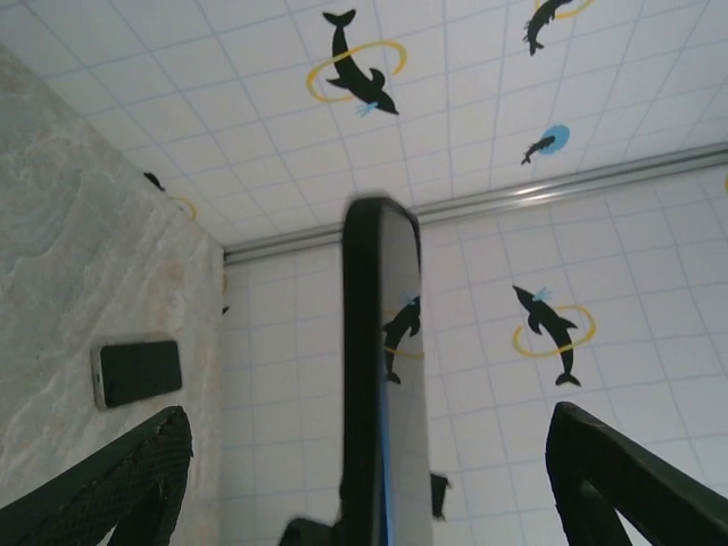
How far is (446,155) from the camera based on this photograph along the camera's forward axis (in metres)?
0.719

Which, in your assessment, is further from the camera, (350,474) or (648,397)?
(648,397)

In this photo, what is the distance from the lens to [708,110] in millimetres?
693

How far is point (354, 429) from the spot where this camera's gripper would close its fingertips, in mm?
12

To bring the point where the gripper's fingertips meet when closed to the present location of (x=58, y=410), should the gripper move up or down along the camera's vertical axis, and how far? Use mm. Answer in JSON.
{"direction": "down", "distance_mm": 96}

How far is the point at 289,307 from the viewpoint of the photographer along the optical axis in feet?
2.792

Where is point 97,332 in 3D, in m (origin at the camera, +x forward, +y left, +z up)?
(0.490, 0.294, -0.064)

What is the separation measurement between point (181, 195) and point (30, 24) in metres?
0.311

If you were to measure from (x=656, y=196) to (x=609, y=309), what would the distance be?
23.6 centimetres

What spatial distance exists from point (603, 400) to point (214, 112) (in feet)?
2.320

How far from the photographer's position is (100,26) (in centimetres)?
45.6

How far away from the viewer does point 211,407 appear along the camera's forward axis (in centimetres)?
69.8

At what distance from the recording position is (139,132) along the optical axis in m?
0.593

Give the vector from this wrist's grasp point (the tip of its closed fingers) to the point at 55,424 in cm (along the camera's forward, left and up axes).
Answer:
(32.1, 29.2, -10.9)

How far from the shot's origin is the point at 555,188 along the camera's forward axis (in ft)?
2.643

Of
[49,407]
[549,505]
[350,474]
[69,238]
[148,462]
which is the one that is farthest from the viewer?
[549,505]

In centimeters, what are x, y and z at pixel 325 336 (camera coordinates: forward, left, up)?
(81.5, 6.7, -11.1)

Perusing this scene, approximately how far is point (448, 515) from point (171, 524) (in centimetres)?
68.4

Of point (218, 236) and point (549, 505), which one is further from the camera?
point (218, 236)

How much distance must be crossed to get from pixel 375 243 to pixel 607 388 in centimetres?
72.3

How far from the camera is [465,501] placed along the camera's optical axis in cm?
67.3

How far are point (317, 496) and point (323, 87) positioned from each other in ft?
2.015

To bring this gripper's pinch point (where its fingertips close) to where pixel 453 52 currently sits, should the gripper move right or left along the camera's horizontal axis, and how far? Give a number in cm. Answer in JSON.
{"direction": "right", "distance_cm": 10.9}

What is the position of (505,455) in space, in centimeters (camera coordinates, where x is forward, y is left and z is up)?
(68.7, -22.1, -27.9)

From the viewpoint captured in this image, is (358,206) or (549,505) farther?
(549,505)

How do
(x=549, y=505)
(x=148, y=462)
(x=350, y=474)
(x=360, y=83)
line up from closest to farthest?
(x=148, y=462)
(x=350, y=474)
(x=360, y=83)
(x=549, y=505)

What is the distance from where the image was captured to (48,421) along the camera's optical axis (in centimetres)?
40.9
